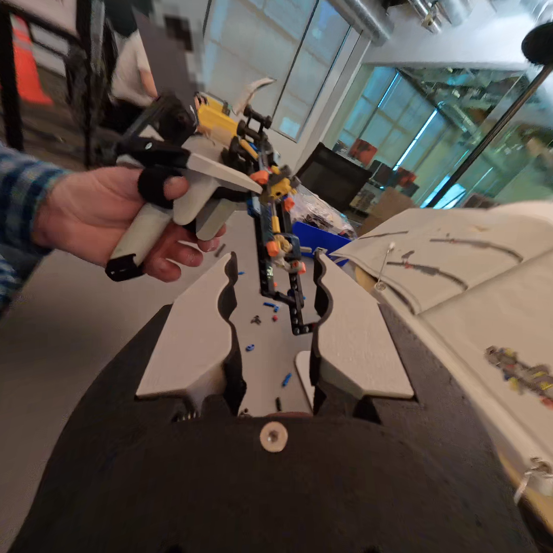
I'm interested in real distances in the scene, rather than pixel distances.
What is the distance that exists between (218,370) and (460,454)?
0.198ft

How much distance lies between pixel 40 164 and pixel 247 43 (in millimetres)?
5267

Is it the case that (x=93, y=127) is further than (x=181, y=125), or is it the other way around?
(x=93, y=127)

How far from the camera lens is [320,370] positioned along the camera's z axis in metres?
0.07

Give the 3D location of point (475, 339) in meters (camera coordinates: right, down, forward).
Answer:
(0.205, 0.065, 0.238)

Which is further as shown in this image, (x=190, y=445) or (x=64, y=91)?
(x=64, y=91)

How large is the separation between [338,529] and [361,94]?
6041 mm

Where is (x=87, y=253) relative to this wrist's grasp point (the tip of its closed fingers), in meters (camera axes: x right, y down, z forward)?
(-0.179, -0.006, 0.066)

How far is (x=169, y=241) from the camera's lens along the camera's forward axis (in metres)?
0.25

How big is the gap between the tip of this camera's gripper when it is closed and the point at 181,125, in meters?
0.22

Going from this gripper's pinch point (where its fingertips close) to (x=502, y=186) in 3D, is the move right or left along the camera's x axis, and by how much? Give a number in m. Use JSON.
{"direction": "right", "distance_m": 3.896}

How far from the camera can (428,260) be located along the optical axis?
0.976 ft

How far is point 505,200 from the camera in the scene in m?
3.93

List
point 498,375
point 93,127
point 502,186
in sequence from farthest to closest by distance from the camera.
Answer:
1. point 502,186
2. point 93,127
3. point 498,375

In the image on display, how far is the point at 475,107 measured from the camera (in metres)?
4.10

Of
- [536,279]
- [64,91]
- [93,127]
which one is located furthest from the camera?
[64,91]

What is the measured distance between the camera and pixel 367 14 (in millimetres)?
3493

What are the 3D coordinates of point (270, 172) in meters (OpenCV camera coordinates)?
(-0.005, -0.093, 0.207)

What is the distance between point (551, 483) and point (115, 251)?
391 mm

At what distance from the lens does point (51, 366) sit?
8.96 inches

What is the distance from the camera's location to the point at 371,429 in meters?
0.05

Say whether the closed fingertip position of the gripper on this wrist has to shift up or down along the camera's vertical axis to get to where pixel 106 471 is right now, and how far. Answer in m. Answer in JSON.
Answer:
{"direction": "down", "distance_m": 0.052}

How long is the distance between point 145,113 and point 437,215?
43.2cm

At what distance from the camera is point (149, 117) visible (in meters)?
0.24

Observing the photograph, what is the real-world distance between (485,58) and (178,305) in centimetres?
413.9

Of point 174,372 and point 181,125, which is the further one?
point 181,125
